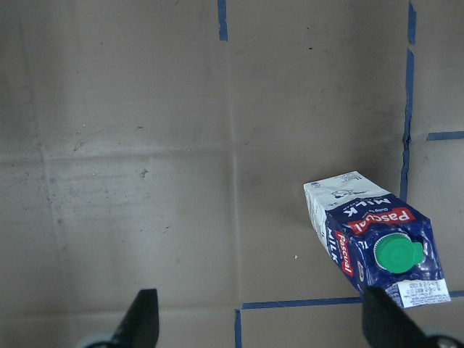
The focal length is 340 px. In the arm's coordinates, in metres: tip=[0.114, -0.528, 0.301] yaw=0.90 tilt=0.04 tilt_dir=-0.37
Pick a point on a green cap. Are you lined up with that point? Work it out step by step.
Green cap: pixel (396, 254)
Going straight down, the gripper lands at: (240, 183)
Gap right in the image: about 0.123 m
Gap up in the image: about -0.028 m
Image right, in the arm's axes = (cos(yaw), sin(yaw)) = (cos(0.90), sin(0.90)) = (0.622, 0.783)
Image up, in the arm's axes = (-sin(yaw), cos(yaw)) = (-0.783, 0.622)
Move = gap right * image right + gap up * image up = 0.123 * (0.622, 0.783) + (-0.028) * (-0.783, 0.622) = (0.098, 0.079) m
Target = tip + move = (0.114, -0.528) + (0.098, 0.079) = (0.212, -0.449) m
Distance to move = sqrt(0.098^2 + 0.079^2) = 0.126 m
Lined up (within 0.02 m)? 0.126 >= 0.02, so no
